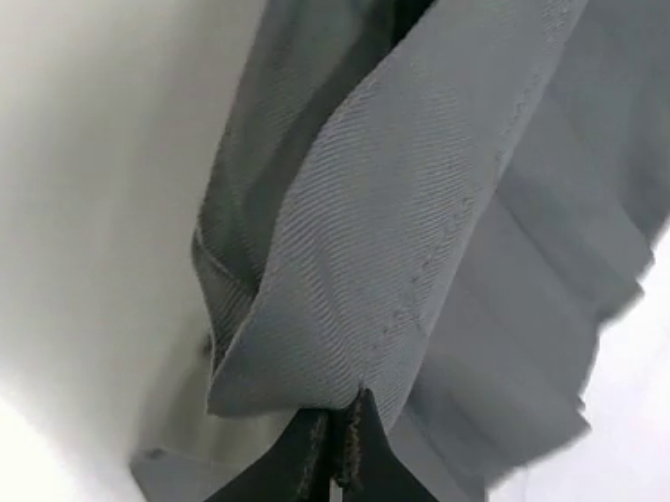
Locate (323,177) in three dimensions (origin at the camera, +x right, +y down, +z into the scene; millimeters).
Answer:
(-2, -15, 150)

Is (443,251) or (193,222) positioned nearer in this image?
(443,251)

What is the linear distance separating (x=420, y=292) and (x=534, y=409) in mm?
243

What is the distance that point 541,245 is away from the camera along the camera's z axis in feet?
1.250

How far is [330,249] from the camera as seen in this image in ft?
0.492

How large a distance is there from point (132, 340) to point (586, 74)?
0.900 ft

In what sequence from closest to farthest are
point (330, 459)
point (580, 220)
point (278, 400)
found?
point (330, 459), point (278, 400), point (580, 220)

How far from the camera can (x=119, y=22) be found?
1.056 feet

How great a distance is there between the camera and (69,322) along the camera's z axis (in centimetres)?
31.1

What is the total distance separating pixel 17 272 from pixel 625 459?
0.353 metres

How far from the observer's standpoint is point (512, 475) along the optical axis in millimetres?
386

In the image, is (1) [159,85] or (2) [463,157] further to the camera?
(1) [159,85]

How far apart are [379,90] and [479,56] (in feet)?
0.099

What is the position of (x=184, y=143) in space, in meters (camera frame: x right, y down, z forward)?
(-0.068, -0.048, 0.330)

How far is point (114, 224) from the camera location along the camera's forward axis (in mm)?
319

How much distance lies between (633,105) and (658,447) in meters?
0.210

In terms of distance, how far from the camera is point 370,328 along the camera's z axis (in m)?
0.155

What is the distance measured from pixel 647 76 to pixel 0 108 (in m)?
0.339

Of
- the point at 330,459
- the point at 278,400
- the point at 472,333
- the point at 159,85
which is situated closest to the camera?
the point at 330,459

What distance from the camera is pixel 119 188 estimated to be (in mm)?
320

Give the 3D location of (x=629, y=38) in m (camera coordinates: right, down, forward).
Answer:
(0.166, -0.119, 0.402)

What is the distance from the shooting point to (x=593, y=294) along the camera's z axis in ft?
1.313

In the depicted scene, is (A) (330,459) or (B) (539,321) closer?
(A) (330,459)
